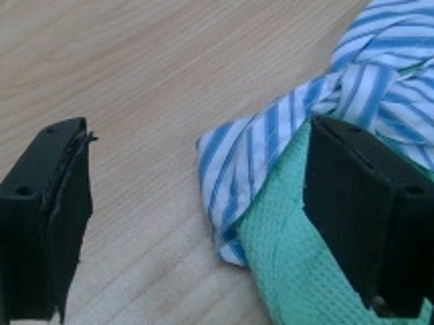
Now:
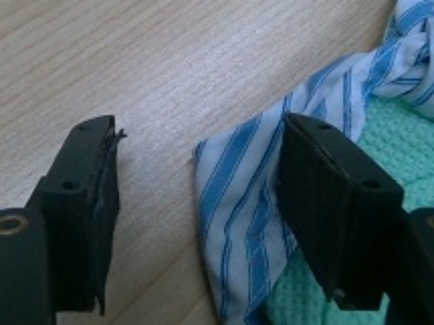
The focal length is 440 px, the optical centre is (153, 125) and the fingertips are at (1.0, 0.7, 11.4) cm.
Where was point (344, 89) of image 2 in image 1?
[290, 103]
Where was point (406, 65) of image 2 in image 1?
[329, 90]
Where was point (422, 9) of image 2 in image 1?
[348, 57]
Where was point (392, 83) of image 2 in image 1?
[323, 101]
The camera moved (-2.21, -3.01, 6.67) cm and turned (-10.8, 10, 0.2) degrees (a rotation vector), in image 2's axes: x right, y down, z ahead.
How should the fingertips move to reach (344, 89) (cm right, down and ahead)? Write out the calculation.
In image 1: (290, 103)
Lens distortion: small
Without the rotation = (290, 103) rotated by (10.8, -10, -0.2) degrees = (211, 20)
Shift in x = 211 - 344 = -133 px
Pixels from centre = 211 - 153 = 58 px
Depth = (focal length * move right - pixels from centre * move ahead) / shift = (440 * (-2.21) - 58 * 6.67) / (-133) = (-972.4 - 386.86) / (-133) = -1359.26 / (-133) = 10.2 cm
Right of the camera = (x - centre x) * depth / focal length = (344 - 153) * 10.2 / 440 = 4.4 cm
Down from the camera = (y - centre y) * depth / focal length = (89 - 125) * 10.2 / 440 = -0.8 cm
Offset = (right, down, depth) - fingertips = (4.4, -0.8, 10.2) - (1.0, 0.7, 11.4) = (3.4, -1.5, -1.2) cm
Between the fingers? no
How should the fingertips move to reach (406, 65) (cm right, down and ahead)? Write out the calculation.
In image 1: (329, 90)
Lens distortion: small
Without the rotation = (329, 90) rotated by (10.8, -10, -0.2) degrees = (249, 8)
Shift in x = 249 - 406 = -157 px
Pixels from centre = 249 - 153 = 96 px
Depth = (focal length * move right - pixels from centre * move ahead) / shift = (440 * (-2.21) - 96 * 6.67) / (-157) = (-972.4 - 640.32) / (-157) = -1612.72 / (-157) = 10.3 cm
Right of the camera = (x - centre x) * depth / focal length = (406 - 153) * 10.3 / 440 = 5.9 cm
Down from the camera = (y - centre y) * depth / focal length = (65 - 125) * 10.3 / 440 = -1.4 cm
Offset = (right, down, depth) - fingertips = (5.9, -1.4, 10.3) - (1.0, 0.7, 11.4) = (4.9, -2.1, -1.1) cm
Between the fingers? no
